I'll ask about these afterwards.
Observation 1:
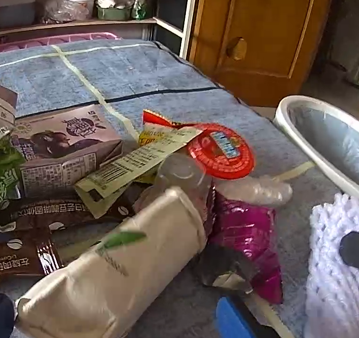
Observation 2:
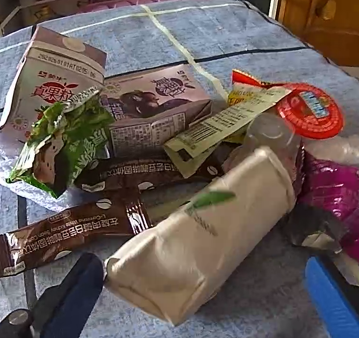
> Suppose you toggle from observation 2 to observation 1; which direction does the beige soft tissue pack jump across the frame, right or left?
Left.
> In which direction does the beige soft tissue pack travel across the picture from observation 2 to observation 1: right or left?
Left.
